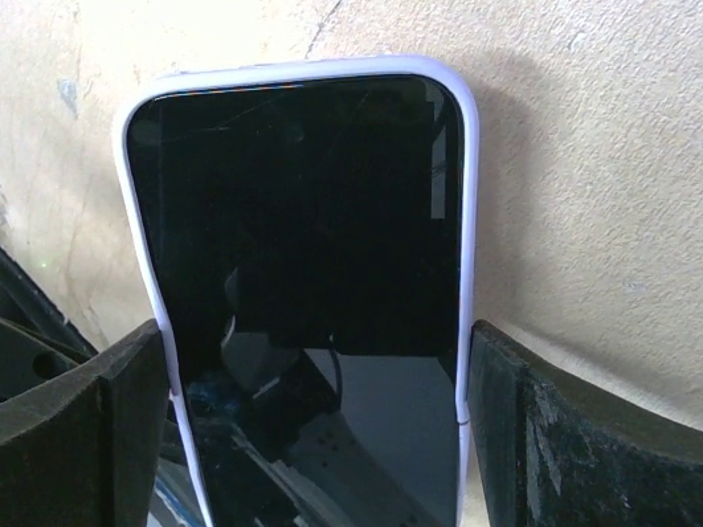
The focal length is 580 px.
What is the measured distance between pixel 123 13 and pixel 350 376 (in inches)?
6.22

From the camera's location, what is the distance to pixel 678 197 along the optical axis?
0.387ft

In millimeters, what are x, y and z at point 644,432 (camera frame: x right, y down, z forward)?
(39, 22, 77)

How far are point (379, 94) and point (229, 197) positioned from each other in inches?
1.48

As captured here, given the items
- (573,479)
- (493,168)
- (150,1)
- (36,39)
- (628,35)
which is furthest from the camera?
(36,39)

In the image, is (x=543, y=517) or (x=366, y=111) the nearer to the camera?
(x=543, y=517)

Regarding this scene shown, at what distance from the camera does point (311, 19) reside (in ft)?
0.509

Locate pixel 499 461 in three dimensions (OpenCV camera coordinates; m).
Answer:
(0.030, 0.040, 0.117)

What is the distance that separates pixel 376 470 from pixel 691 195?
99 mm

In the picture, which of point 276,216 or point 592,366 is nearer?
point 276,216

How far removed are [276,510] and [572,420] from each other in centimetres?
10.4

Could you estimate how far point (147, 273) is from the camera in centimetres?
12.9

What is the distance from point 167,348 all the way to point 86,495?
4.9 centimetres

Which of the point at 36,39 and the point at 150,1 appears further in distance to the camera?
the point at 36,39

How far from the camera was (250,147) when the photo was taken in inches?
4.64

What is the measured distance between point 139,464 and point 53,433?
3.9 centimetres

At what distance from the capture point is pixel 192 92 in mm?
113

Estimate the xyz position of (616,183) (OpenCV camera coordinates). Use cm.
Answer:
(5.6, -1.7, 12.4)

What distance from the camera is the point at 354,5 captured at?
14.6 cm

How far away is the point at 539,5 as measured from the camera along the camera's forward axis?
119mm

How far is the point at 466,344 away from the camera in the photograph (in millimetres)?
136

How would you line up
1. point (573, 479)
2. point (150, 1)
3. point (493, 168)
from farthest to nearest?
point (150, 1)
point (493, 168)
point (573, 479)

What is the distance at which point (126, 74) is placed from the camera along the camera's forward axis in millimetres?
220
